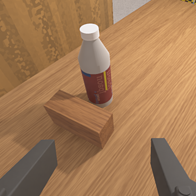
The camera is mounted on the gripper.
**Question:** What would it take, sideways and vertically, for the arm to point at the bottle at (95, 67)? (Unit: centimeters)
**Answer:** left: 3.4 cm / up: 4.7 cm

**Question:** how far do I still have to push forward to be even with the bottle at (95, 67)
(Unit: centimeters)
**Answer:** about 19.4 cm

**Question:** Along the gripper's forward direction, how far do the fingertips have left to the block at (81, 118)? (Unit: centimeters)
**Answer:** about 17.1 cm

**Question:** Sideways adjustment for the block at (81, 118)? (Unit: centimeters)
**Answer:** left: 5.8 cm

